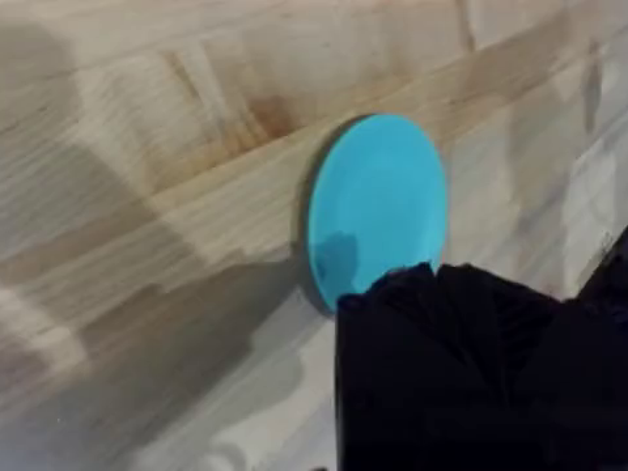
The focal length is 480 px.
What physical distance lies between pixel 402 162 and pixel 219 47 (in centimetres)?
11.9

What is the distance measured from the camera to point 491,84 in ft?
1.084

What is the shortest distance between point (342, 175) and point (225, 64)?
76 millimetres

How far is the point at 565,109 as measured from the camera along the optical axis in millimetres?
426

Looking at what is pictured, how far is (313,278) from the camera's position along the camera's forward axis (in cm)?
23.6

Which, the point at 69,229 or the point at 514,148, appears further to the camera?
the point at 514,148

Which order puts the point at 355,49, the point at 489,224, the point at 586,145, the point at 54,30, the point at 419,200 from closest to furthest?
the point at 54,30 < the point at 355,49 < the point at 419,200 < the point at 489,224 < the point at 586,145

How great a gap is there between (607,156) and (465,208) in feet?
0.999

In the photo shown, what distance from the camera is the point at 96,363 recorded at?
0.551ft

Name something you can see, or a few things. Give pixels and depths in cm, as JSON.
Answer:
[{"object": "turquoise plate", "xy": [378, 203], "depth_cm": 25.6}, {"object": "wood grain", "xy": [107, 196], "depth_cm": 16.5}]

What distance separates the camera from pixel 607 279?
0.536 meters

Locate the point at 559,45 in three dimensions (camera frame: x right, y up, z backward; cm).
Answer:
(20.7, 16.0, -39.8)

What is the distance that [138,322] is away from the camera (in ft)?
0.581

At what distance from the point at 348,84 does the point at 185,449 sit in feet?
0.598

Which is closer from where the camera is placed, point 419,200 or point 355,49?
point 355,49

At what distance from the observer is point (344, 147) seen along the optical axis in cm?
23.1

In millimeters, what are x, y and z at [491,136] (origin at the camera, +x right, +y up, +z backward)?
(127, 71, -339)

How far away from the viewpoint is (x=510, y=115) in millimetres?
355
